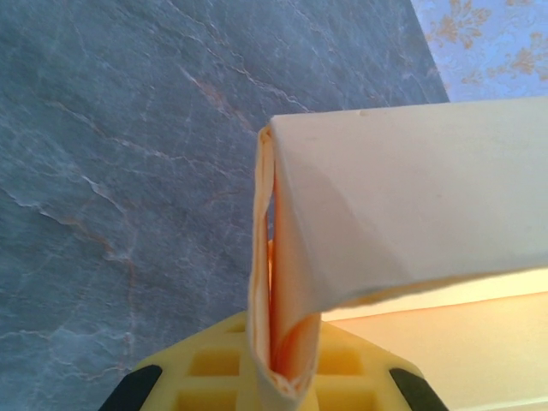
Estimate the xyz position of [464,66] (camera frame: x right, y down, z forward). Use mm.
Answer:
(243, -175, 416)

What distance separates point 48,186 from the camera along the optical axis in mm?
139

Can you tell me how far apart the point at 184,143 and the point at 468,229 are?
14.9 centimetres

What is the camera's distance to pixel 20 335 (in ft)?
0.425

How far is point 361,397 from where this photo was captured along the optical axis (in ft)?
0.191

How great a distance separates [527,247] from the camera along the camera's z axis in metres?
0.062

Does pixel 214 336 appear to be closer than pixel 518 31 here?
Yes

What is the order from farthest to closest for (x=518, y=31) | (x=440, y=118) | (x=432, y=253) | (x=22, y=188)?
1. (x=518, y=31)
2. (x=22, y=188)
3. (x=440, y=118)
4. (x=432, y=253)

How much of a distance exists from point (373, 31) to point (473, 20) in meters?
0.146

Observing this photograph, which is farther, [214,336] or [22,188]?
[22,188]

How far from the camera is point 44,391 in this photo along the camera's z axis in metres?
0.134

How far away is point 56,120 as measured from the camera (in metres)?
0.141

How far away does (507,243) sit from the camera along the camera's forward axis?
0.204ft

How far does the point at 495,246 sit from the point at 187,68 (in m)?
0.172

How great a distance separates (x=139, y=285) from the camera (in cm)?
16.1

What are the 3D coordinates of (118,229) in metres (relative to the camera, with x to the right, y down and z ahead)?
(-0.070, 0.011, 0.156)

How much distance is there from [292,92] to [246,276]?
0.434 feet

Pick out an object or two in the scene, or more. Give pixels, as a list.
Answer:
- box (282,282)
